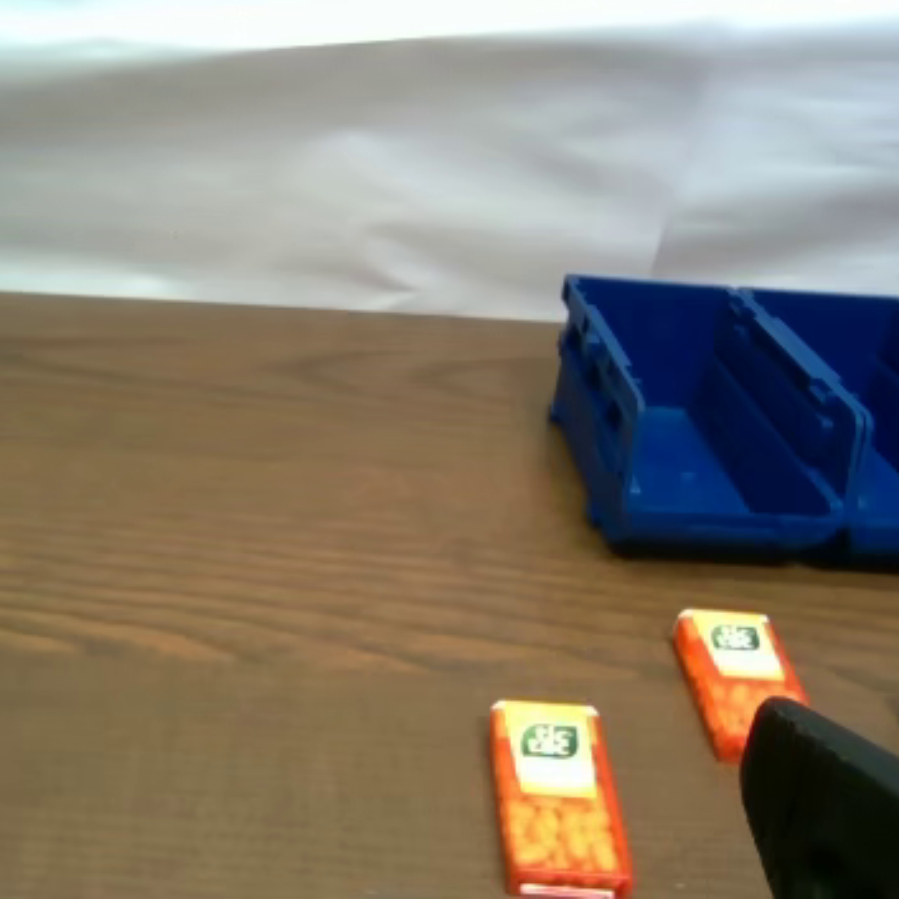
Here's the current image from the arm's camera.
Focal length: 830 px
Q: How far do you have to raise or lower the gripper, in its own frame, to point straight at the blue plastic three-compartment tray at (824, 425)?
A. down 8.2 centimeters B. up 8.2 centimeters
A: A
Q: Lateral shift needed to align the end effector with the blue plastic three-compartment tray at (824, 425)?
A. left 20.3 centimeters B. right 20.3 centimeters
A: B
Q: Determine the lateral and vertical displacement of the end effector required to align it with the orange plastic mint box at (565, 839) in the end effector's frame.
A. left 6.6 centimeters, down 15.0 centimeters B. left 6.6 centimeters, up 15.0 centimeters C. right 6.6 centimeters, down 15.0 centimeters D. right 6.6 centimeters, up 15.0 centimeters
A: C
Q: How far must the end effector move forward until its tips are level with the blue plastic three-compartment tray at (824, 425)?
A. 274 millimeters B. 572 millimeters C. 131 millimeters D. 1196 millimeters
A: A
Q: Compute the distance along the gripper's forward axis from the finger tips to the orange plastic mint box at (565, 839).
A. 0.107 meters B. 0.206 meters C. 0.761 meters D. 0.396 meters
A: A
